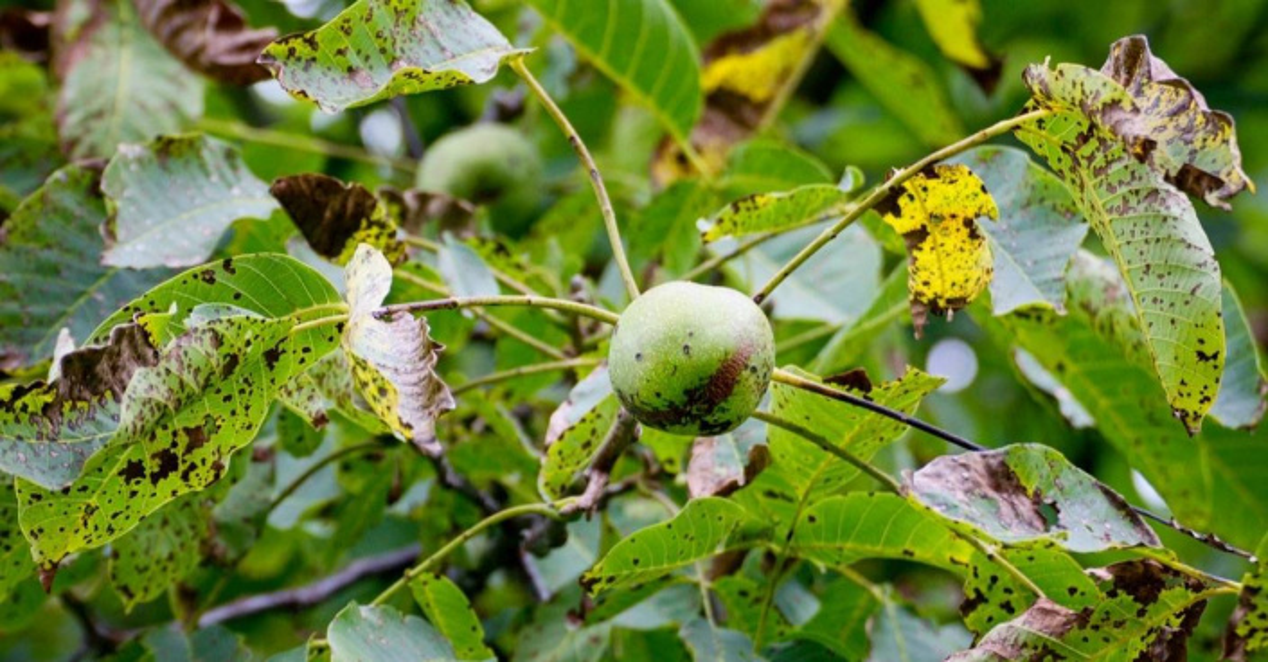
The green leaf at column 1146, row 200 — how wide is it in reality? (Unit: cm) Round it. approx. 4 centimetres
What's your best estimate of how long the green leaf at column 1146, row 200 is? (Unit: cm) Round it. approx. 11 centimetres
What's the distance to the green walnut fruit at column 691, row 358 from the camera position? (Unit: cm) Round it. approx. 51 centimetres
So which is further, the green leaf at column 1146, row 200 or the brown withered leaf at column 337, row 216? the brown withered leaf
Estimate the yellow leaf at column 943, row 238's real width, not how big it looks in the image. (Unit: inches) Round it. approx. 1 inch
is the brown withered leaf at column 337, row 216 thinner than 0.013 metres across no
